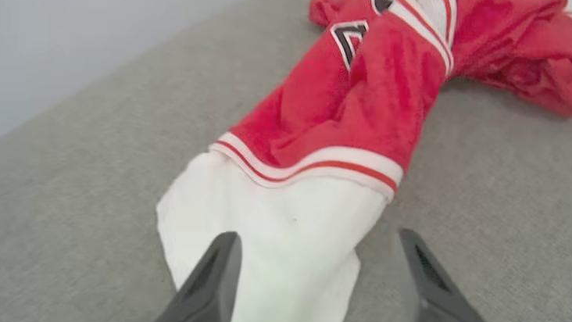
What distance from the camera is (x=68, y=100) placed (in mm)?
316

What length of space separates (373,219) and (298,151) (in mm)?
56

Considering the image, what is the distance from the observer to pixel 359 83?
22.5cm

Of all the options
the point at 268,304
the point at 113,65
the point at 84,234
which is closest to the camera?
the point at 268,304

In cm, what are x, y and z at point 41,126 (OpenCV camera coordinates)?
(-18.1, -2.5, 30.0)

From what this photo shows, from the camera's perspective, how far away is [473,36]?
238mm

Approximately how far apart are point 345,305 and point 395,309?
27 millimetres

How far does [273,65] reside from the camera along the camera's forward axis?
32.0cm

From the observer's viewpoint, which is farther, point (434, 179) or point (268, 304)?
point (434, 179)

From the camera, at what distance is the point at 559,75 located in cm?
22.7

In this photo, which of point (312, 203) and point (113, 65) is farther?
point (113, 65)

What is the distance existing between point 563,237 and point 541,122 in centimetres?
9.5

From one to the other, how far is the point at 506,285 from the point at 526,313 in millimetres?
17

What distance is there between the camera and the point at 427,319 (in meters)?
0.075

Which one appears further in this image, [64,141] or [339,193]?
[64,141]

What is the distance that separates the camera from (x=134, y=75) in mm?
330

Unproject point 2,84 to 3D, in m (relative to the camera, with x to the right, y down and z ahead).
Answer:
(-0.261, -0.071, 0.374)

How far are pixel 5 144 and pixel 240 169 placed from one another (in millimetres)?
190

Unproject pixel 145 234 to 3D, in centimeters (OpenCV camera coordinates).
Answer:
(-8.1, 4.3, 23.0)

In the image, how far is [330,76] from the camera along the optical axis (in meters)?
0.249

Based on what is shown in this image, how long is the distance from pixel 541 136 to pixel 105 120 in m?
0.318

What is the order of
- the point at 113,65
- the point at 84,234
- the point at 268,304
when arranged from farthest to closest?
the point at 113,65
the point at 84,234
the point at 268,304

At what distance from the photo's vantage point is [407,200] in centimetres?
23.1
